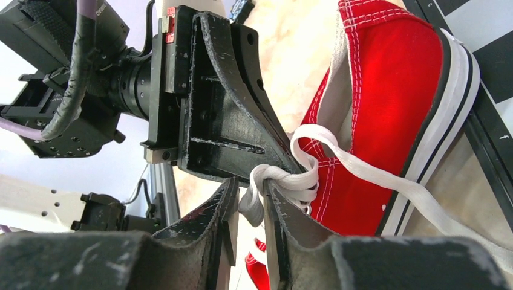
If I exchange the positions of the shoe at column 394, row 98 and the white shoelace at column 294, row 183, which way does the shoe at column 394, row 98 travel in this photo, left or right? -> left
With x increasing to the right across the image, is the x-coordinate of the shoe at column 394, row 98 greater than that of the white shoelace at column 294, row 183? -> yes
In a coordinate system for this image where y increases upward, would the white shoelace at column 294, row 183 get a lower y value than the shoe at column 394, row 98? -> yes
